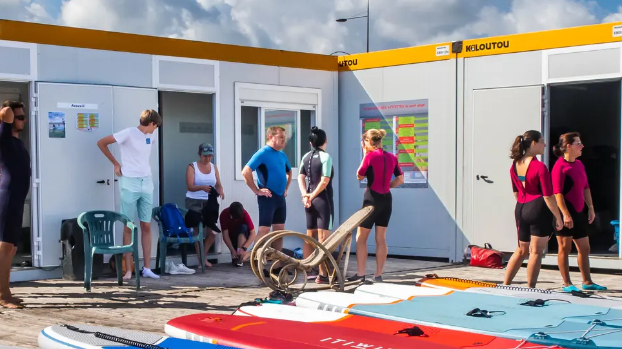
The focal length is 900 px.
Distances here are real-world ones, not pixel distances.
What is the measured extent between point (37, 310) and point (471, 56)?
6362 mm

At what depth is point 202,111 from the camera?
12.6m

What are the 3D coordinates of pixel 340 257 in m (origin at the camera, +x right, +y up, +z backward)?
(0.24, -0.70, -7.52)

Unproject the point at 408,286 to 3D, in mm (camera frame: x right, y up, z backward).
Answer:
(743, -868, -6990)

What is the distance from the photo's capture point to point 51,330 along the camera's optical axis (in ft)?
16.8

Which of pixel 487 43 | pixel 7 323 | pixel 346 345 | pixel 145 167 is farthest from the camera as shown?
pixel 487 43

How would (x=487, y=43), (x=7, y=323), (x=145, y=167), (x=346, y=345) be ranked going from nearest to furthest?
(x=346, y=345) < (x=7, y=323) < (x=145, y=167) < (x=487, y=43)

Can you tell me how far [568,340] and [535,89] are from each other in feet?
19.2

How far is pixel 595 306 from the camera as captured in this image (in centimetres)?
624

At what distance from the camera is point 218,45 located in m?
11.0

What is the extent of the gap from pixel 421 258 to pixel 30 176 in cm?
543

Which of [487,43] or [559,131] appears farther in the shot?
[559,131]

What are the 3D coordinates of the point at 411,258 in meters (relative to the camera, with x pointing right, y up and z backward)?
(1.31, -1.11, -11.94)

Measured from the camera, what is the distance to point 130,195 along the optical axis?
913cm

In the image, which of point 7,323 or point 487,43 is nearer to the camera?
point 7,323

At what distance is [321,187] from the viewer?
8.66 metres

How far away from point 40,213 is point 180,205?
117 inches

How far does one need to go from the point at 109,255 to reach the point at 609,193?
789 centimetres

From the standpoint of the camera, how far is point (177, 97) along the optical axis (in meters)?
12.3

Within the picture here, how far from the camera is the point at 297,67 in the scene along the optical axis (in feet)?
39.4

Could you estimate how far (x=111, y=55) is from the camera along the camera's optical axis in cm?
983

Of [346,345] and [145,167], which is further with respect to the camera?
[145,167]

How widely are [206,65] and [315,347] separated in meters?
6.38
